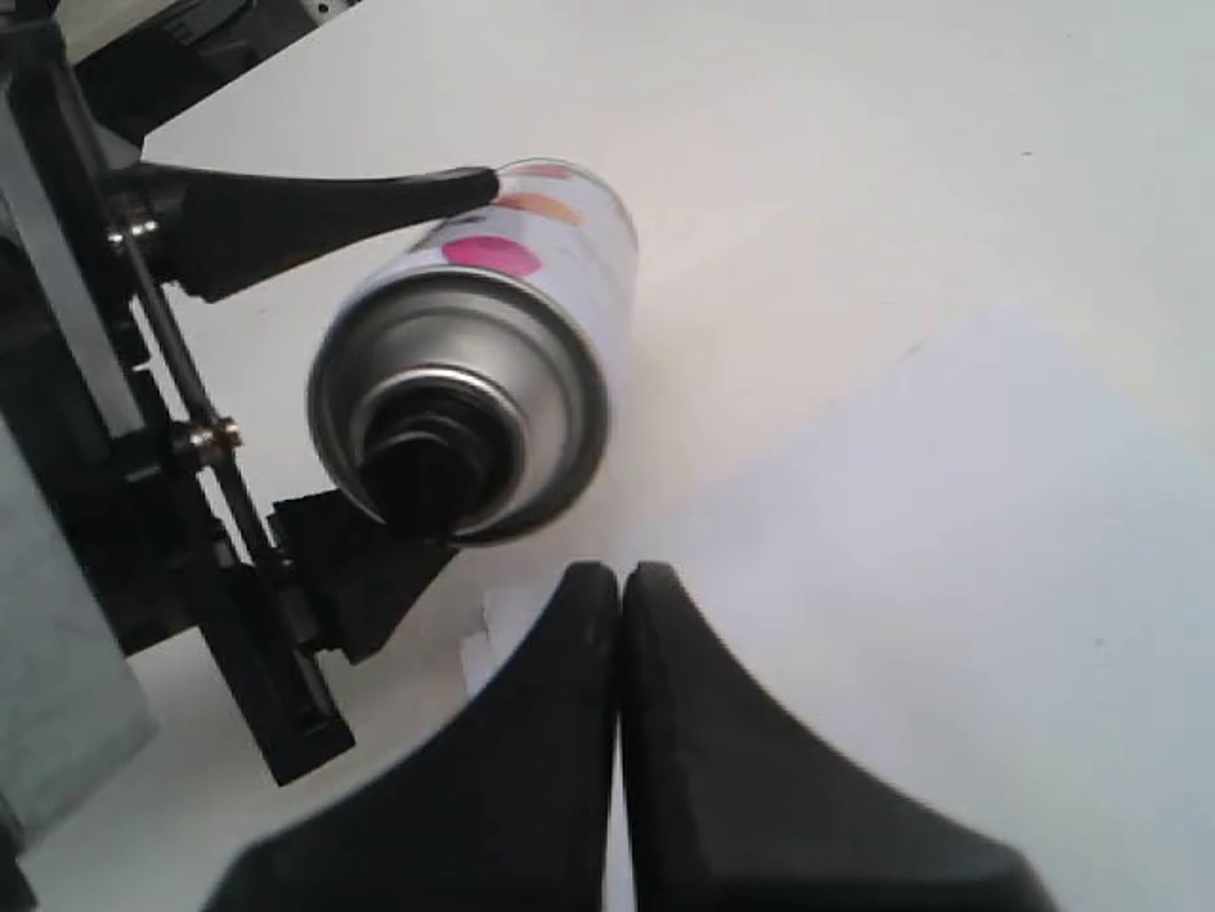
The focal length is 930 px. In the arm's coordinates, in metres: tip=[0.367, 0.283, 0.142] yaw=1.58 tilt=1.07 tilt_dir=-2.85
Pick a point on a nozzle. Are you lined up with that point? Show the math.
Nozzle: pixel (422, 477)
Spot straight below the gripper: (882, 902)
Error right in the picture ≈ -0.038 m
Error up in the picture ≈ 0.042 m
Picture right, in the arm's axes = (cos(yaw), sin(yaw)) = (cos(1.58), sin(1.58)) = (-0.009, 1.000)
Picture up, in the arm's axes = (-sin(yaw), cos(yaw)) = (-1.000, -0.009)
Move = error right · picture right + error up · picture up = -0.038 · (-0.009, 1.000) + 0.042 · (-1.000, -0.009) = (-0.042, -0.038) m
New position = tip + move = (0.367, 0.283) + (-0.042, -0.038) = (0.325, 0.245) m
Distance to move = √((-0.042)² + (-0.038)²) = 0.057 m
Lined up (within 0.02 m)? 0.057 ≥ 0.02, so no
